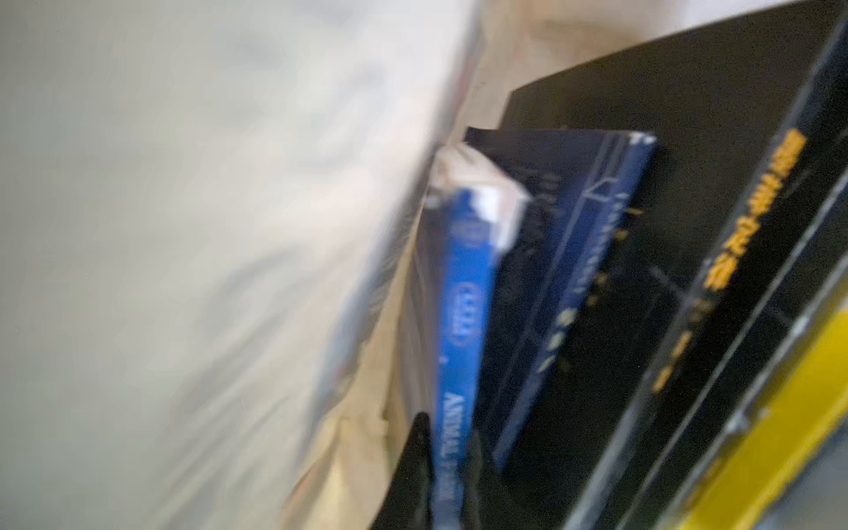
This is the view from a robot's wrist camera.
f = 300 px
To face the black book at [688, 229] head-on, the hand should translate seven centimetres right and six centimetres up.
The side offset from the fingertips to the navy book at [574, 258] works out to four centimetres right.
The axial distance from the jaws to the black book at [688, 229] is one centimetre.
